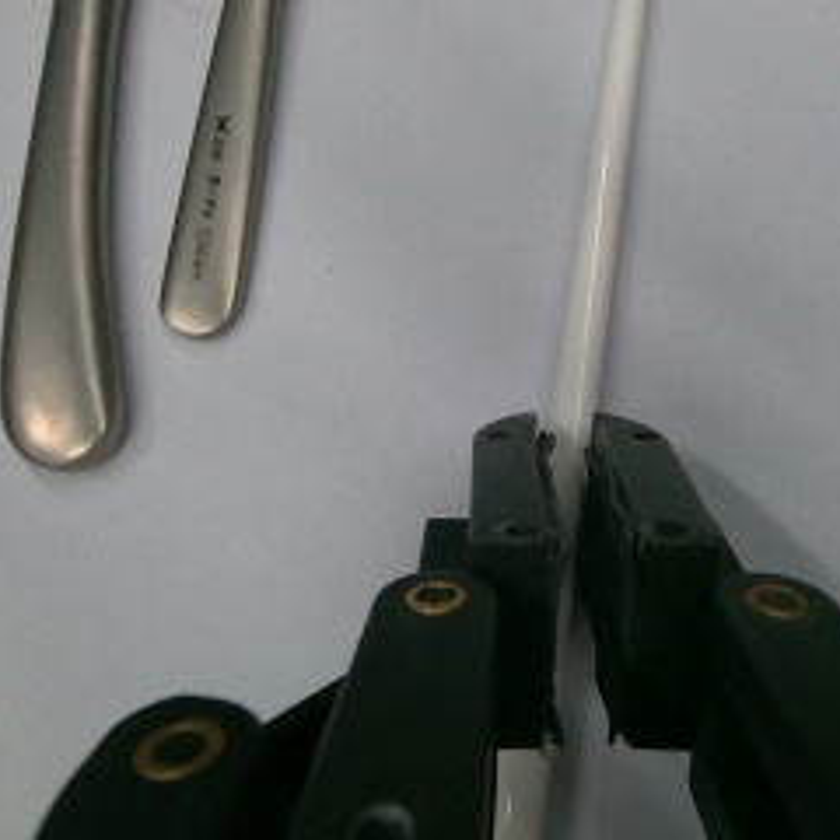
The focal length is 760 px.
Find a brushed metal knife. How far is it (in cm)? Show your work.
Position in the image: (211, 253)
Edges: (191, 160), (259, 174)
Apparent span = √((259 − 191)² + (174 − 160)²) = 69 px
Real span ≈ 1.2 cm
Distance from the camera = focal length × real span ÷ apparent span = 760 × 1.2 ÷ 69 = 13.2 cm
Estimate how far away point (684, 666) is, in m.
0.072
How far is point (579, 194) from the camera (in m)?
0.125
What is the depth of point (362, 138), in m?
0.130
